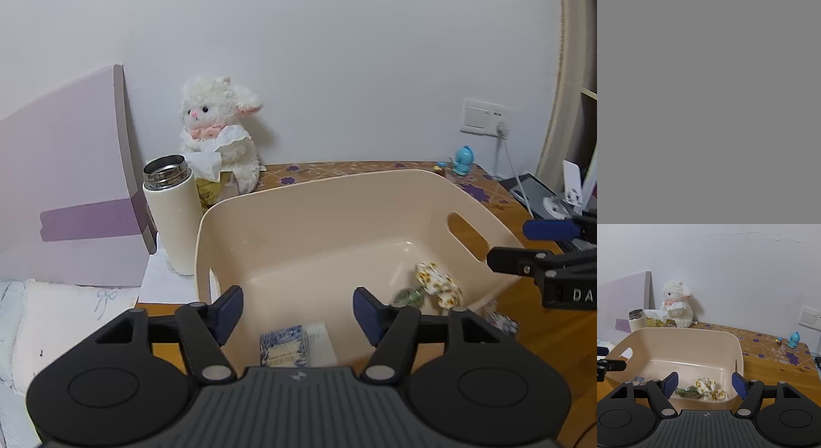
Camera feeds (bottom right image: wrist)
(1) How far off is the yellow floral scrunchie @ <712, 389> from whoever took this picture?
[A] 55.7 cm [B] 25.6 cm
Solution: B
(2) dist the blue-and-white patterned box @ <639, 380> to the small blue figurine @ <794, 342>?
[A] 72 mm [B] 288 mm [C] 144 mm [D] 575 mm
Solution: D
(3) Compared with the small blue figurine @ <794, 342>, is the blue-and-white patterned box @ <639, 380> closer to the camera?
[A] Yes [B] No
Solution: A
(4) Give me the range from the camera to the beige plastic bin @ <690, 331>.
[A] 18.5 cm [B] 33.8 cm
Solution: B
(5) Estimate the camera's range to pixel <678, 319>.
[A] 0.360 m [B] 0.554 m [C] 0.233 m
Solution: B
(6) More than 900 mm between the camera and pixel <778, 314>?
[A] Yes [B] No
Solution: B
